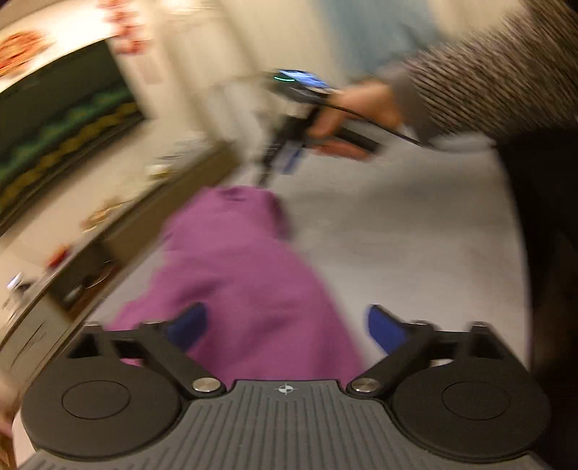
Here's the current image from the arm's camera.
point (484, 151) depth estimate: 33.2 cm
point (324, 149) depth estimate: 32.6 cm
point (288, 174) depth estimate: 55.8 cm
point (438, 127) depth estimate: 25.4 cm
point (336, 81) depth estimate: 195.6 cm
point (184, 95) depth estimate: 192.6 cm
